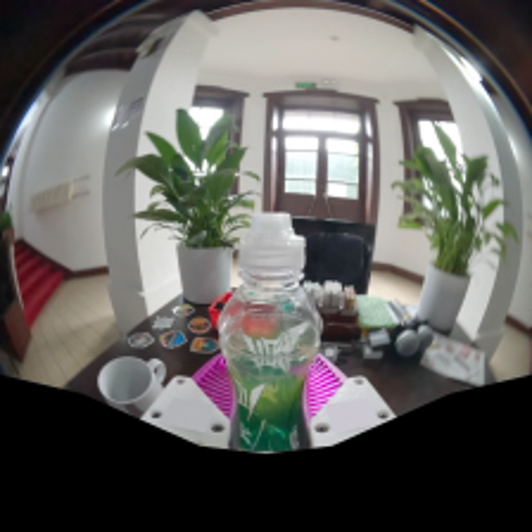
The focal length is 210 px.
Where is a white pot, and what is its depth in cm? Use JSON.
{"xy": [205, 271], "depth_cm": 50.9}
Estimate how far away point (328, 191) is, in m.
3.236
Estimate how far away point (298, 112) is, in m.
2.916
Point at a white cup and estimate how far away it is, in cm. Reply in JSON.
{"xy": [129, 385], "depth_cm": 19.7}
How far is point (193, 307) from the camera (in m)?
0.516
